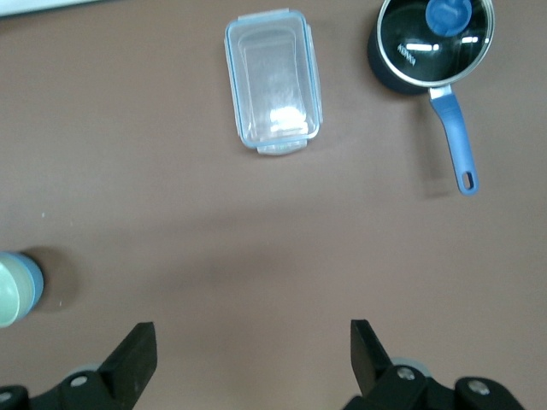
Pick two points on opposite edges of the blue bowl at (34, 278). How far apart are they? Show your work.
True size ≈ 11.5 cm
Edges: (21, 254), (21, 318)
Apparent size = 318 - 254 = 64 px
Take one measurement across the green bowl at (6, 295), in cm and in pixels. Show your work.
True size ≈ 11.5 cm
Edges: (22, 254), (22, 318)
Apparent size = 318 - 254 = 64 px
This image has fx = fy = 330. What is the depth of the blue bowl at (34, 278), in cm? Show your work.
Depth = focal length * true size / apparent size = 330 * 11.5 / 64 = 59.3 cm
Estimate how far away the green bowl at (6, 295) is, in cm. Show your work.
Depth = focal length * true size / apparent size = 330 * 11.5 / 64 = 59.3 cm
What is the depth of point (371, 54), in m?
0.55
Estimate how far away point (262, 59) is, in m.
0.54
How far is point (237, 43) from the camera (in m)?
0.53
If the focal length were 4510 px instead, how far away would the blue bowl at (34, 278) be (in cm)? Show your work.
Depth = focal length * true size / apparent size = 4510 * 11.5 / 64 = 810.4 cm
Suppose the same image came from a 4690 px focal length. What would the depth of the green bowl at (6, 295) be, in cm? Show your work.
Depth = focal length * true size / apparent size = 4690 * 11.5 / 64 = 842.7 cm
